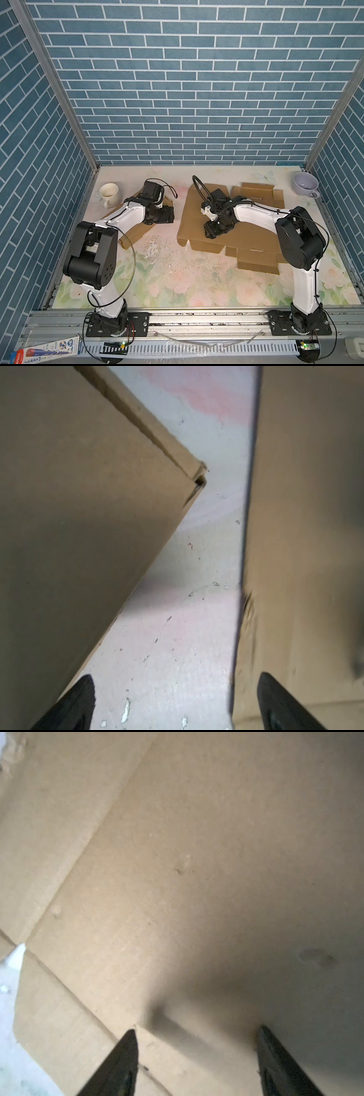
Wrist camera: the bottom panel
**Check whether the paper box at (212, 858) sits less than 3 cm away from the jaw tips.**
no

